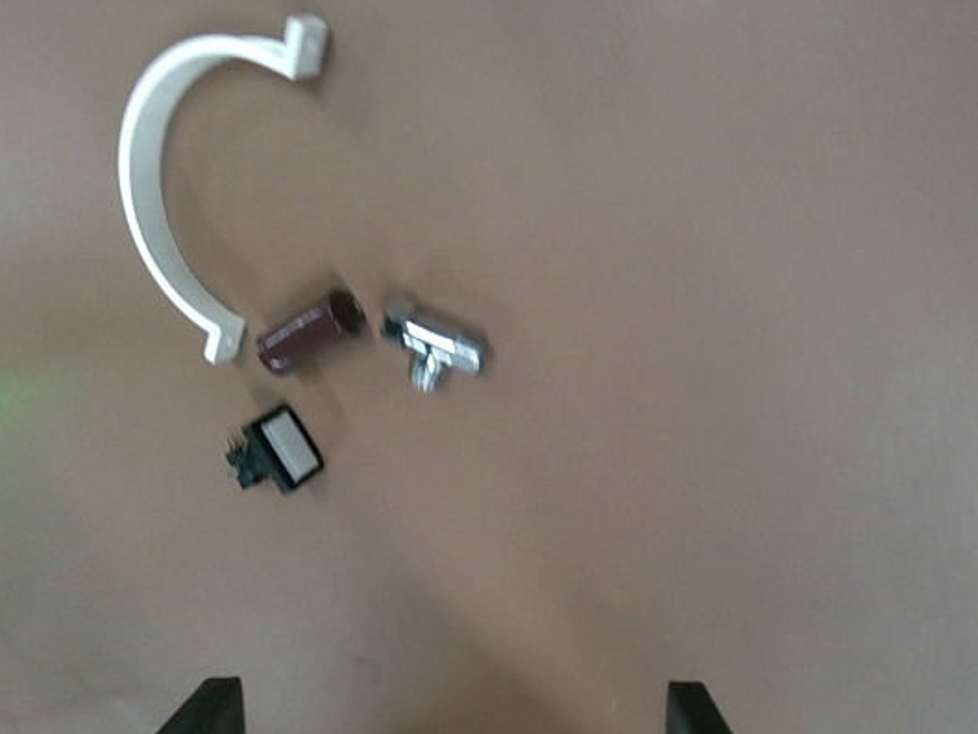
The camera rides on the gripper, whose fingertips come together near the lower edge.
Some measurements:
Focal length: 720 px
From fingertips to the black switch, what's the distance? Approximately 31.1 cm.
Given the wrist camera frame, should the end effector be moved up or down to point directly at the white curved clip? Up.
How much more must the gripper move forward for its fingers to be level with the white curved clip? Approximately 26.2 cm.
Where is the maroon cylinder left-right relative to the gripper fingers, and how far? Left 9.6 cm.
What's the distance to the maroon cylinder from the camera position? Approximately 40.4 cm.
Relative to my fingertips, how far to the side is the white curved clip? Left 19.6 cm.
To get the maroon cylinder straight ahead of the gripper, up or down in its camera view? Up.
